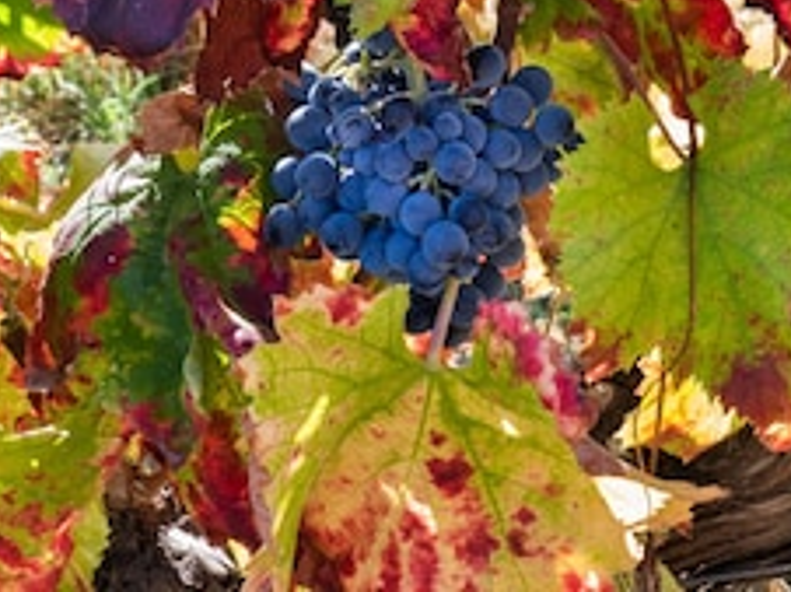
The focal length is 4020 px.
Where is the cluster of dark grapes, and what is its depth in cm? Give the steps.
Position in the image: (418, 173)
Endpoints: (271, 176), (554, 169)
Apparent size = sqrt((554 - 271)^2 + (176 - 169)^2) = 283 px
True size: about 8.9 cm
Distance = focal length * true size / apparent size = 4020 * 8.9 / 283 = 126.4 cm
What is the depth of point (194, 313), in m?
1.386
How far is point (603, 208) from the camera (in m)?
1.286
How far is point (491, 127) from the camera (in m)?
1.266
